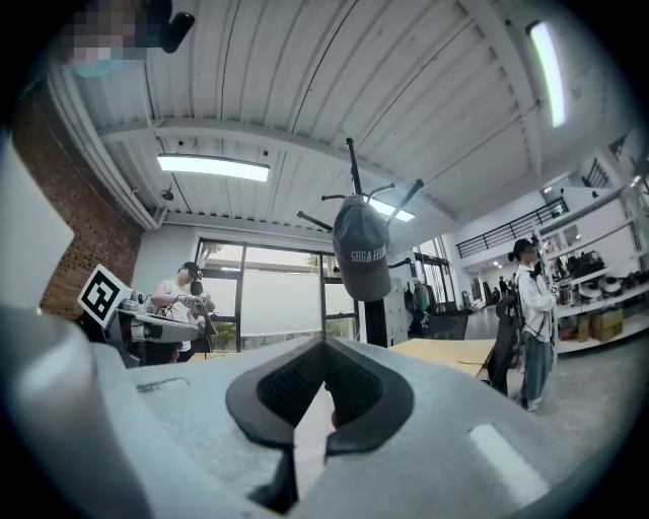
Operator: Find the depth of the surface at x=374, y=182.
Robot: 178.6 cm
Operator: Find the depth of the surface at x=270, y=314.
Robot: 279.3 cm
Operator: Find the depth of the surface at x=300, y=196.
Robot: 219.4 cm
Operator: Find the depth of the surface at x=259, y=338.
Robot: 259.4 cm
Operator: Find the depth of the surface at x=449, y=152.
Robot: 134.8 cm
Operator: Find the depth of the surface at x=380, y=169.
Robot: 170.8 cm
